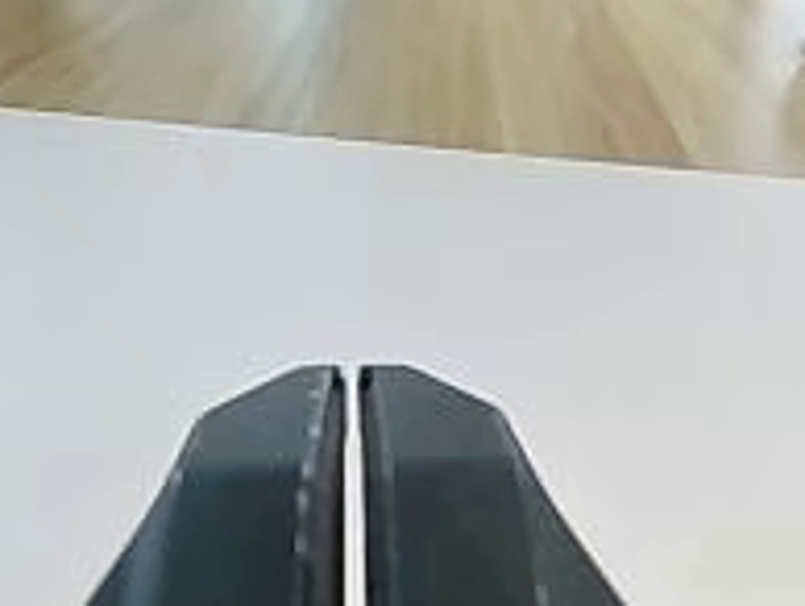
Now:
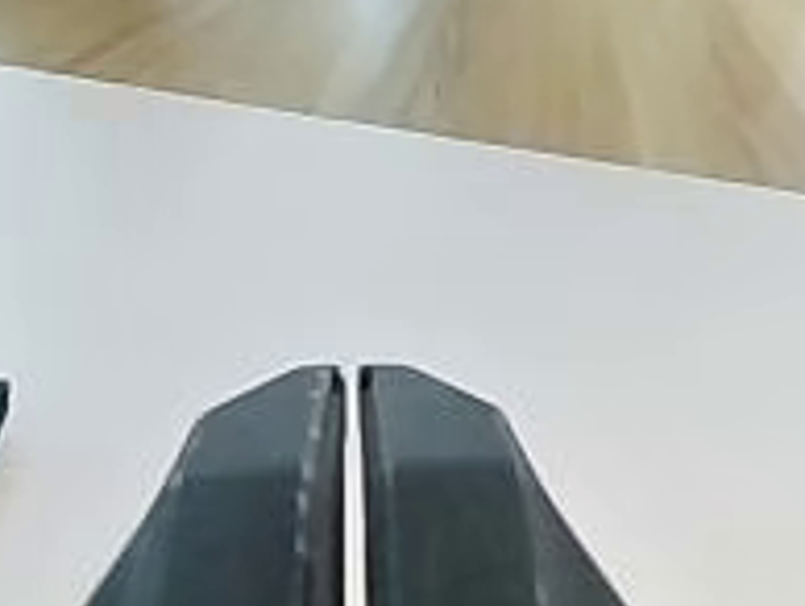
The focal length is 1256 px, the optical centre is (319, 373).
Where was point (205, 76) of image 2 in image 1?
[100, 96]
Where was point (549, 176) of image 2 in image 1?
[412, 167]
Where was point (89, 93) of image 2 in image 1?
out of view
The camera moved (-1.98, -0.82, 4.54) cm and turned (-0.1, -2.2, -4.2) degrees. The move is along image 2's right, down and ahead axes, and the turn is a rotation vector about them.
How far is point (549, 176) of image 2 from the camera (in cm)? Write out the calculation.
In image 1: (412, 167)
Lens distortion: small
With the camera's turn undone = (412, 167) rotated by (0.1, 2.2, 4.2) degrees = (476, 173)
Disparity in x = 476 - 549 = -73 px
Pixels from centre = 476 - 319 = 157 px
Depth = (focal length * move right - pixels from centre * move ahead) / disparity = (1256 * (-1.98) - 157 * 4.54) / (-73) = (-2486.88 - 712.78) / (-73) = -3199.66 / (-73) = 43.8 cm
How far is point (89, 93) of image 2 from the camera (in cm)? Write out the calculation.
In image 1: out of view, so can't triangulate
Estimated depth ≈ 46.4 cm
